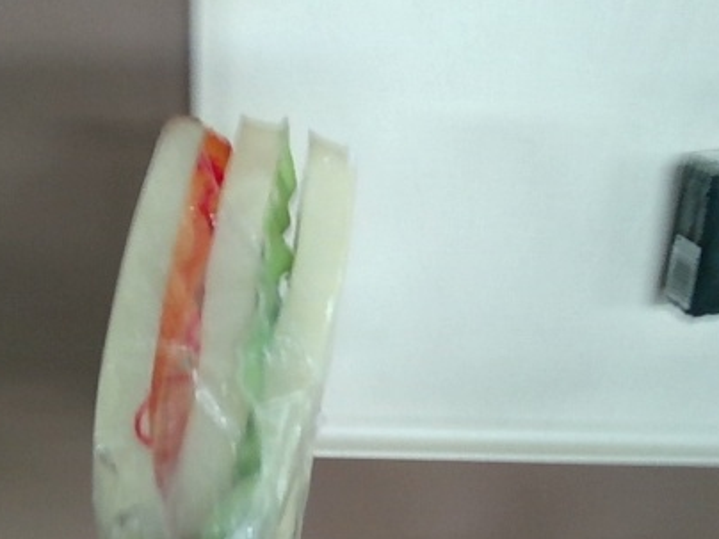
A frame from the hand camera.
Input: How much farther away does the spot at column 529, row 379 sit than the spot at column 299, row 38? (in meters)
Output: 0.077 meters farther.
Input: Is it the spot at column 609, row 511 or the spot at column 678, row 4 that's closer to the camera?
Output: The spot at column 678, row 4 sits closer.
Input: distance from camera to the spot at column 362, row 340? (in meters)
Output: Maybe 0.353 meters.
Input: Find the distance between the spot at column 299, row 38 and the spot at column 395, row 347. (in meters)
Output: Straight line: 0.157 meters.
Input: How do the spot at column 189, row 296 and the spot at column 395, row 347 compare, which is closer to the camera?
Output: That would be the spot at column 189, row 296.
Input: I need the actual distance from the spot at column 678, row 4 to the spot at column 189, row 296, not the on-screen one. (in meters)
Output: approx 0.271 meters
